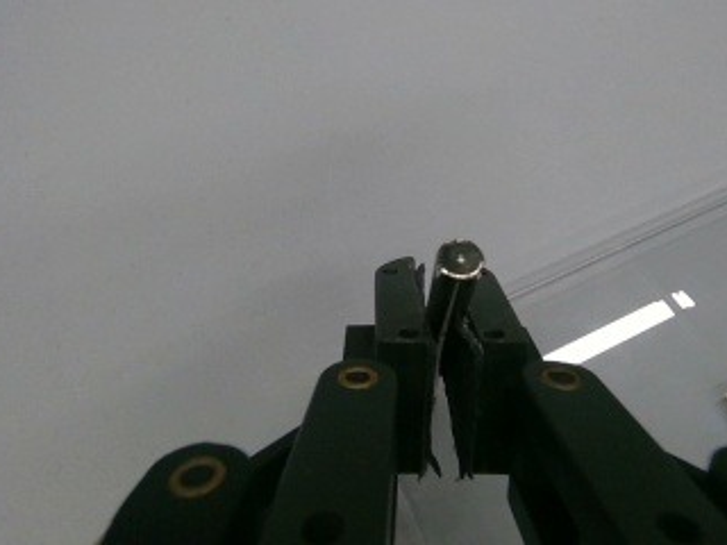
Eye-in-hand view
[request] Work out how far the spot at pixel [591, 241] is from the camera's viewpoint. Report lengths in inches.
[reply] 5.7 inches
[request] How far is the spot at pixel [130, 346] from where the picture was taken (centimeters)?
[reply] 13.4 centimeters
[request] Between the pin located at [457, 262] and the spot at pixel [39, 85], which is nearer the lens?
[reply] the pin located at [457, 262]
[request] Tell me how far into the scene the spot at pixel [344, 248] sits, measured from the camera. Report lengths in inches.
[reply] 5.8 inches
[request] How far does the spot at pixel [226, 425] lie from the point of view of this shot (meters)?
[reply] 0.123 meters
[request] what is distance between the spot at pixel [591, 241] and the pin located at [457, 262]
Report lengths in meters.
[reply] 0.086 meters
